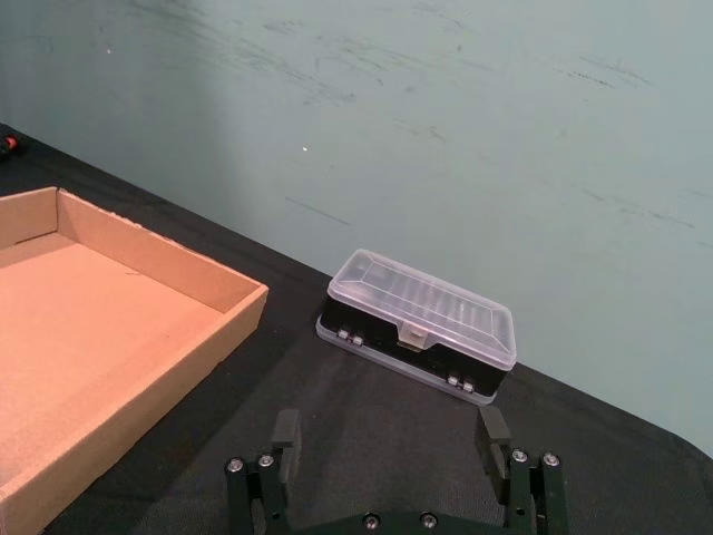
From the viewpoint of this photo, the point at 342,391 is 31.4 centimetres away.
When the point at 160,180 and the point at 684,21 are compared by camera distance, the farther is the point at 160,180.
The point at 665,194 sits 55.4 centimetres from the camera.
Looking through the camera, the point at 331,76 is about 64.6 centimetres away.
